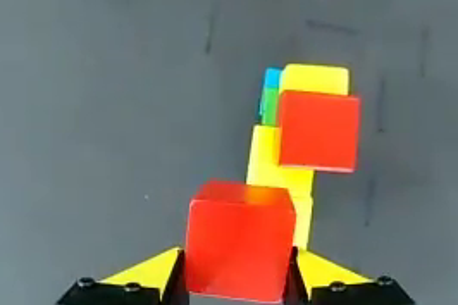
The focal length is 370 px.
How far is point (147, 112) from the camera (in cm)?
25.5
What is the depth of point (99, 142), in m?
0.254
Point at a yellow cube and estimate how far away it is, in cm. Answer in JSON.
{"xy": [300, 76], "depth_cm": 16.6}
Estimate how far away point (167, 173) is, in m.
0.254
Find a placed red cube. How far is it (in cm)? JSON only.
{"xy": [319, 123], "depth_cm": 13.7}
